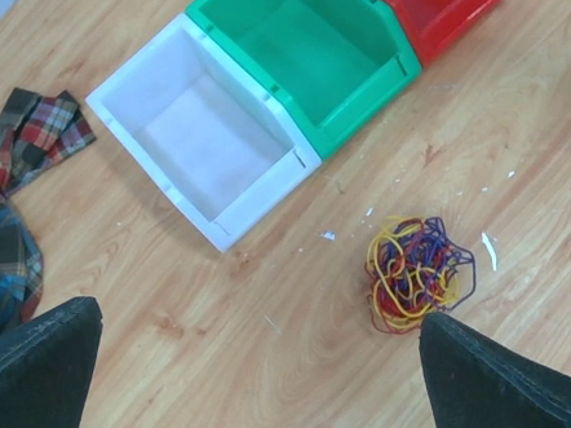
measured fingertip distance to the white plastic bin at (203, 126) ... 0.434 m
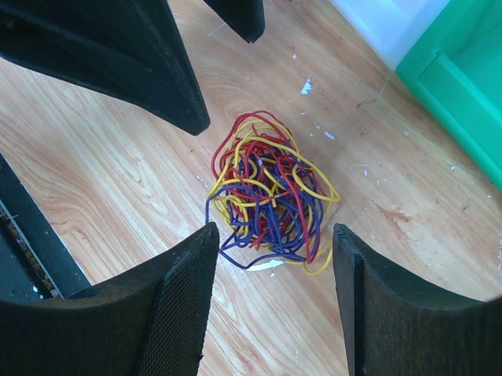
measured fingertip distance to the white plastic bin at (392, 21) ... 0.156 m
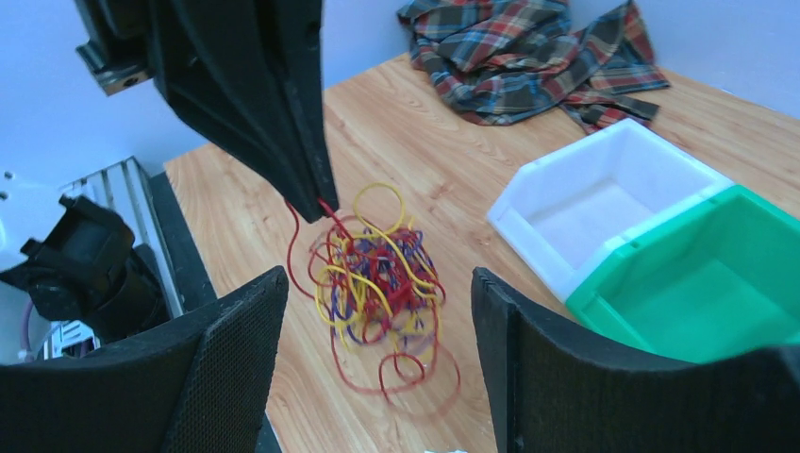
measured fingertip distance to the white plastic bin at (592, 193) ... 0.400 m
